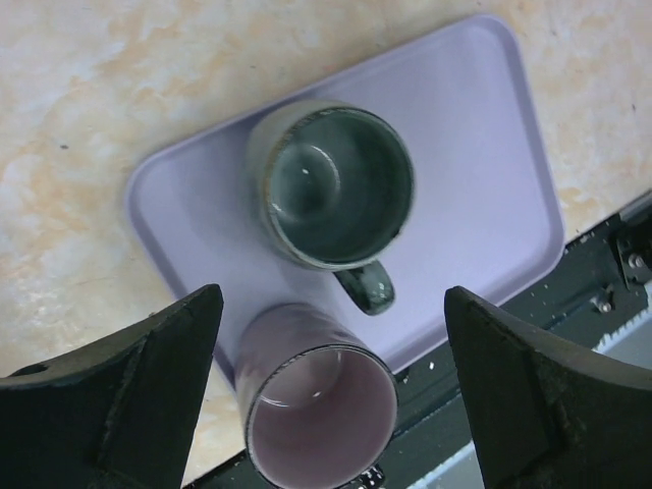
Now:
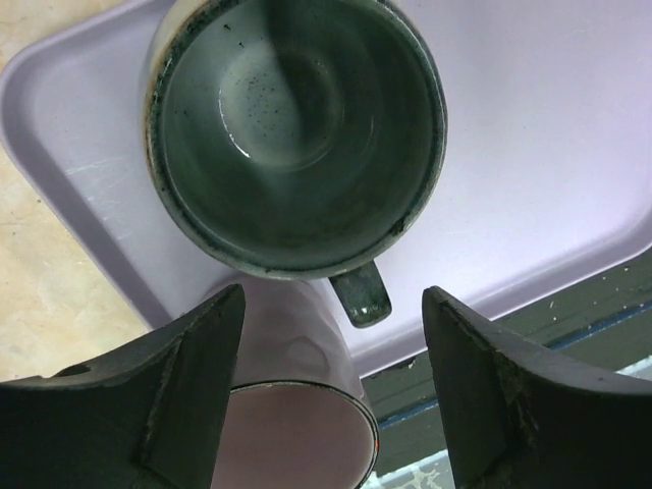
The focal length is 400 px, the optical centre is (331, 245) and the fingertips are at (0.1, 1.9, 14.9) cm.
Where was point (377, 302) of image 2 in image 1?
[387, 289]
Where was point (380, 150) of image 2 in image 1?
[370, 202]
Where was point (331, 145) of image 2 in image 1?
[335, 207]
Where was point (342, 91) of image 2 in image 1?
[340, 172]
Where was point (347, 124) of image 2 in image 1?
[345, 193]
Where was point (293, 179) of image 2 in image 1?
[313, 231]
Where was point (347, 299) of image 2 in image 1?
[365, 284]
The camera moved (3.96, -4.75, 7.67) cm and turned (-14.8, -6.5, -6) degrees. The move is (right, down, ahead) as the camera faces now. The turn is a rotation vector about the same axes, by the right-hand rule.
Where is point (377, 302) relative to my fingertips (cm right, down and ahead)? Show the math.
In image 1: (387, 289)
Lens distortion: small
Without the rotation = (387, 289) rotated by (14.8, 6.5, 6) degrees = (435, 193)
Shift in y = 193 - 302 = -109 px
Pixels from centre = 193 - 245 = -52 px
Depth = (focal length · move down - pixels from centre · move ahead) / shift = (400 · (-4.75) - (-52) · 7.67) / (-109) = (-1900 - (-398.84)) / (-109) = -1501.16 / (-109) = 13.8 cm
Right of the camera = (x - centre x) · depth / focal length = (377 - 331) · 13.8 / 400 = 1.6 cm
Down from the camera = (y - centre y) · depth / focal length = (302 - 245) · 13.8 / 400 = 2.0 cm
Offset = (right, down, depth) - fingertips = (1.6, 2.0, 13.8) - (0.1, 1.9, 14.9) = (1.5, 0.1, -1.1) cm
Between the fingers? yes
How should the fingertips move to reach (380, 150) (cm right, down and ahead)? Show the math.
In image 1: (370, 202)
Lens distortion: small
Without the rotation = (370, 202) rotated by (14.8, 6.5, 6) degrees = (431, 97)
Shift in y = 97 - 150 = -53 px
Pixels from centre = 97 - 245 = -148 px
Depth = (focal length · move down - pixels from centre · move ahead) / shift = (400 · (-4.75) - (-148) · 7.67) / (-53) = (-1900 - (-1135.16)) / (-53) = -764.84 / (-53) = 14.4 cm
Right of the camera = (x - centre x) · depth / focal length = (380 - 331) · 14.4 / 400 = 1.8 cm
Down from the camera = (y - centre y) · depth / focal length = (150 - 245) · 14.4 / 400 = -3.4 cm
Offset = (right, down, depth) - fingertips = (1.8, -3.4, 14.4) - (0.1, 1.9, 14.9) = (1.7, -5.3, -0.5) cm
Between the fingers? no
